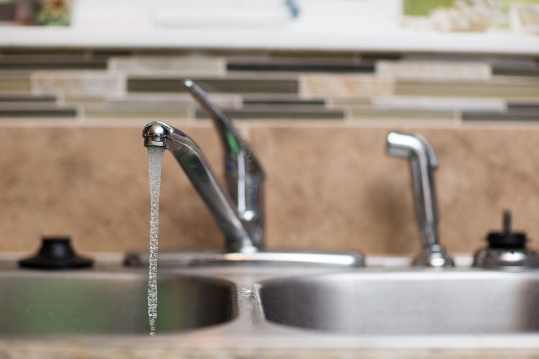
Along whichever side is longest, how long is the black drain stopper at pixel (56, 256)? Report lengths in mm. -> roughly 78mm
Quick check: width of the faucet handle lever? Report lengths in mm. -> roughly 37mm
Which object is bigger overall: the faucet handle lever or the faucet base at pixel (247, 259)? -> the faucet base
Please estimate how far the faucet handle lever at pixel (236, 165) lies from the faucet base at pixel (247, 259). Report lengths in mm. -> roughly 104mm
